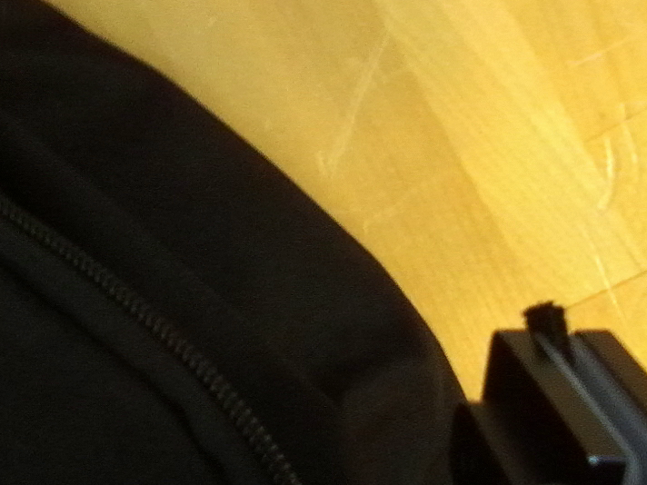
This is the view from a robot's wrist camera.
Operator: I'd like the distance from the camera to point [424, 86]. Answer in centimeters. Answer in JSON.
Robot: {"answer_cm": 26.8}
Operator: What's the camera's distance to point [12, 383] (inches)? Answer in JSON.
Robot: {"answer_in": 7.3}
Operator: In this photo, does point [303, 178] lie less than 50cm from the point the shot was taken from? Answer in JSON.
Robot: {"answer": true}
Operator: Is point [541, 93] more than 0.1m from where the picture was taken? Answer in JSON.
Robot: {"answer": true}
